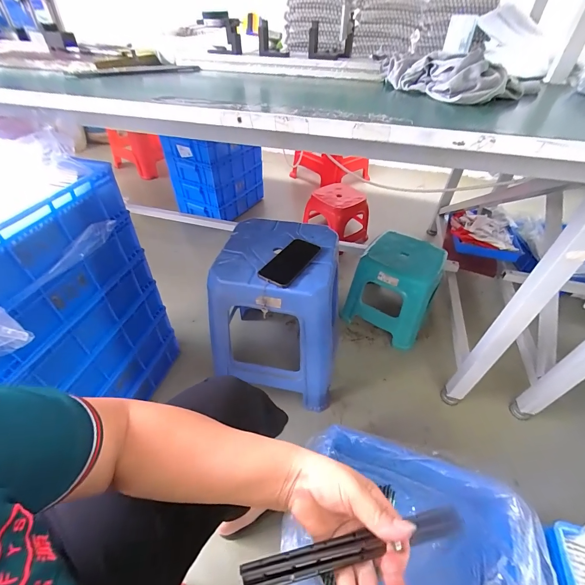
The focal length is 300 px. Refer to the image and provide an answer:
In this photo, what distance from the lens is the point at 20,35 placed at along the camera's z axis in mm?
830

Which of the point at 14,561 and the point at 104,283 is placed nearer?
the point at 14,561

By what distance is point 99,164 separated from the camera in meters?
0.616

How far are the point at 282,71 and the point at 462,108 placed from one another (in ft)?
1.308

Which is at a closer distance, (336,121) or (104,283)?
(336,121)

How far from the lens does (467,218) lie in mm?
1196

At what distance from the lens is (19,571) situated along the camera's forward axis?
0.183m

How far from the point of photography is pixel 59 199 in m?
0.520

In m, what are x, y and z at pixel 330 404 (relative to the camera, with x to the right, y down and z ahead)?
(0.112, 0.331, 0.889)

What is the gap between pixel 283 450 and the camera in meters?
0.325

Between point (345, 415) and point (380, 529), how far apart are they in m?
0.630

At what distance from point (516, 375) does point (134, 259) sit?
3.641 ft

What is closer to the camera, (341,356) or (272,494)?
(272,494)

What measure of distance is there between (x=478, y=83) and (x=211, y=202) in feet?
4.272

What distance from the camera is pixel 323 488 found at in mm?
297

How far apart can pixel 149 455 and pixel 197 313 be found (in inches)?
32.47

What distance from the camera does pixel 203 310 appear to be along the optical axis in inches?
43.56

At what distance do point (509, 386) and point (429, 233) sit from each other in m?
0.852

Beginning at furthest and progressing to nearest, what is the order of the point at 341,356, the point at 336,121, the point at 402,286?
the point at 341,356 > the point at 402,286 > the point at 336,121

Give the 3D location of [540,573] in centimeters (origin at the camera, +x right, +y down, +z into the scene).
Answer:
(44.3, 50.1, 53.6)

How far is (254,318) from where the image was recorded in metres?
1.135

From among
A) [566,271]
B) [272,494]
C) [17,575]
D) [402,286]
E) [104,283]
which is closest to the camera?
[17,575]

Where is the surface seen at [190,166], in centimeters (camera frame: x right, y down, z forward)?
(-48.5, -60.0, 142.8)
